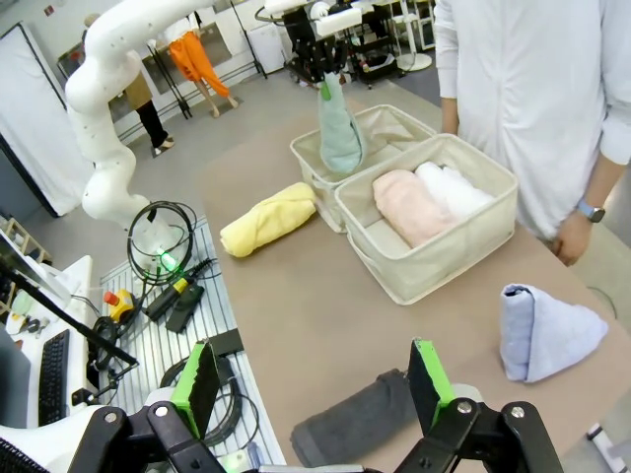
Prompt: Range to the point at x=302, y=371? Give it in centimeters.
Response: 59.4 centimeters.

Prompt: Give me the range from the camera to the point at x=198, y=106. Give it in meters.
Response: 3.965 meters.

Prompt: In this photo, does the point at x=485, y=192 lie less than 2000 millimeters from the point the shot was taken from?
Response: Yes.

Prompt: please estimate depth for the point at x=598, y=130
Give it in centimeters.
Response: 48.0 centimeters.

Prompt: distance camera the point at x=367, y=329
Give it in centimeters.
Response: 60.9 centimeters.

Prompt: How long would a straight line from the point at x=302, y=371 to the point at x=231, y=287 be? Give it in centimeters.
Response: 26.8 centimeters.

